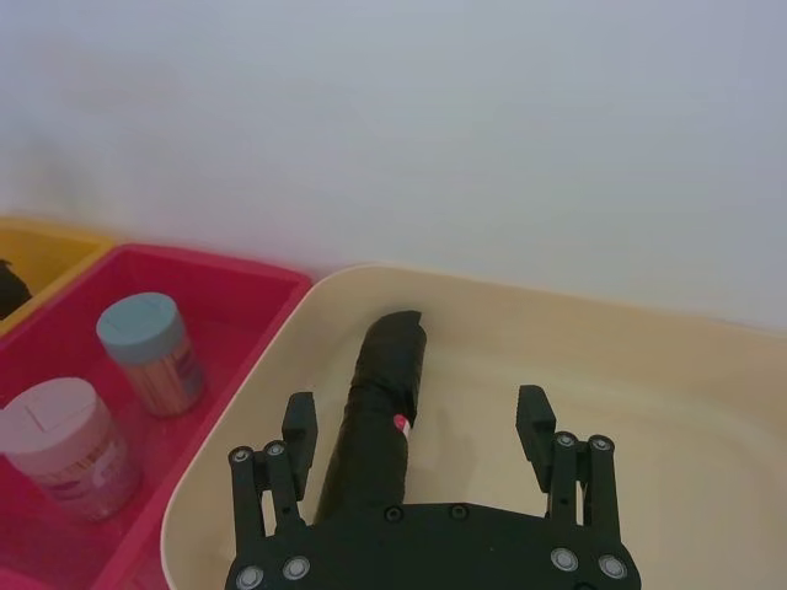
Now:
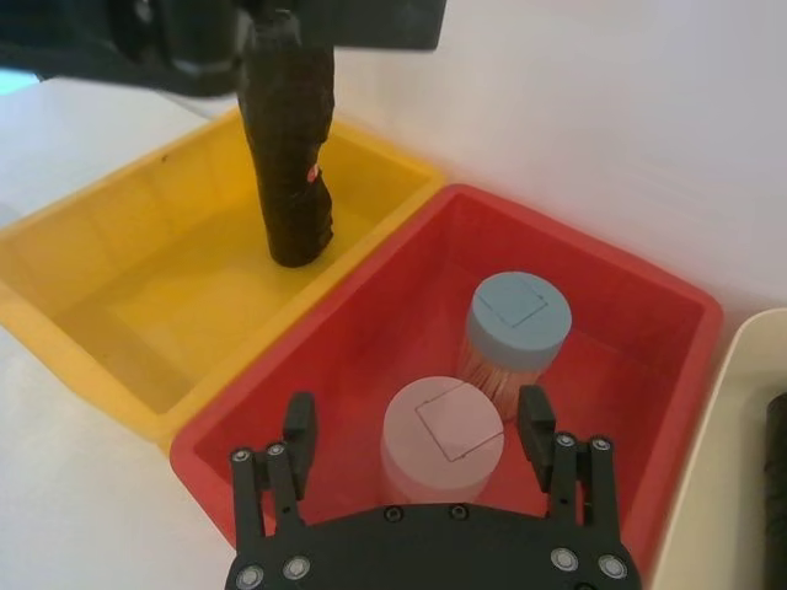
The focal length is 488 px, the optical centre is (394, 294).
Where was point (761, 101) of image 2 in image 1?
[264, 138]
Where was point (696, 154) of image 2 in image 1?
[256, 180]
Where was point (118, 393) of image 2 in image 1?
out of view
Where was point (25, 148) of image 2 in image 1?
out of view
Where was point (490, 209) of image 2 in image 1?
[150, 256]
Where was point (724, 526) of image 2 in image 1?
hidden
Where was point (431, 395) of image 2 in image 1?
[44, 392]
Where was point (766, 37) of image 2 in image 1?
[241, 101]
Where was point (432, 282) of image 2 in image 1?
hidden
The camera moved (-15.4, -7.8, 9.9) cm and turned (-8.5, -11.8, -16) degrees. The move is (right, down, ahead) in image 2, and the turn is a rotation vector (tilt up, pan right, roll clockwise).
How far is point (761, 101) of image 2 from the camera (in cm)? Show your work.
Match in image 1: (264, 138)
Lens distortion: small
Without the rotation = (264, 138) rotated by (8.5, 11.8, 16) degrees = (421, 42)
Disparity in x = 421 − 761 = -340 px
Pixels from centre = 421 − 394 = 27 px
Depth = (focal length × move right − pixels from centre × move ahead) / disparity = (488 × (-15.4) − 27 × 9.9) / (-340) = (-7515.2 − 267.3) / (-340) = -7782.5 / (-340) = 22.9 cm
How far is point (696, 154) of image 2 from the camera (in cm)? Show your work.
Match in image 1: (256, 180)
Lens distortion: small
Without the rotation = (256, 180) rotated by (8.5, 11.8, 16) degrees = (402, 85)
Disparity in x = 402 − 696 = -294 px
Pixels from centre = 402 − 394 = 8 px
Depth = (focal length × move right − pixels from centre × move ahead) / disparity = (488 × (-15.4) − 8 × 9.9) / (-294) = (-7515.2 − 79.2) / (-294) = -7594.4 / (-294) = 25.8 cm
